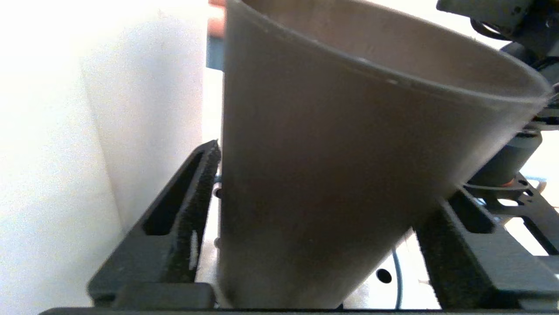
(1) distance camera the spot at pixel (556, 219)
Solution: 13.5 inches
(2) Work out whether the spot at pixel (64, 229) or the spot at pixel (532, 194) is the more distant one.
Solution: the spot at pixel (532, 194)
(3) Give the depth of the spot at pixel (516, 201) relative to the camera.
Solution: 14.4 inches
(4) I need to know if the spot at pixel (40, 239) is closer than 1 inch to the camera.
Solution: no
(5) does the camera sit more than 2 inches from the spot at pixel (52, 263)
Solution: yes
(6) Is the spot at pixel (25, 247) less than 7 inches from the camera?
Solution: yes
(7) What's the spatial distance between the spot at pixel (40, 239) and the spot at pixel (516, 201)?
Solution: 18.8 inches
